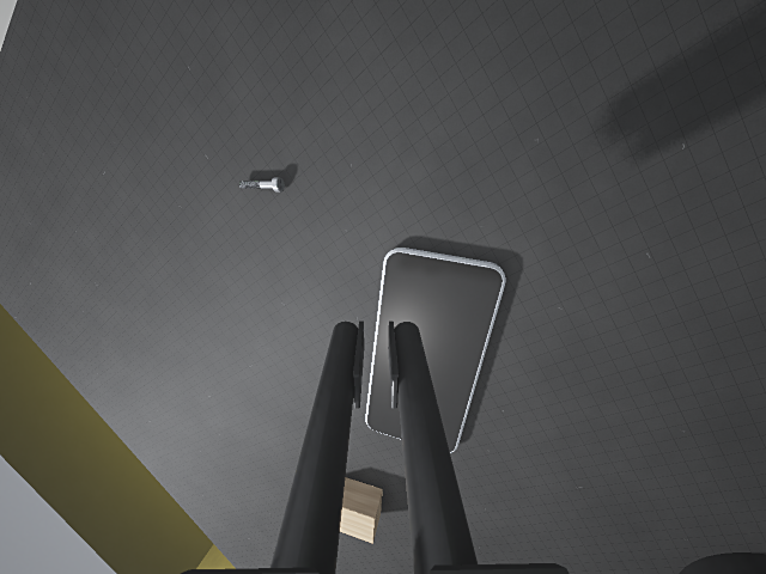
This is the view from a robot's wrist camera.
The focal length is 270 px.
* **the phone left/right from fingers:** 4.7 cm right.
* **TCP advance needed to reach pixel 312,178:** 9.4 cm.
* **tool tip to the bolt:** 13.5 cm.
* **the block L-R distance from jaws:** 1.6 cm left.
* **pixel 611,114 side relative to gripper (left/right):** Right.
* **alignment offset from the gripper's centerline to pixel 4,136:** 33.3 cm left, 9.3 cm up.
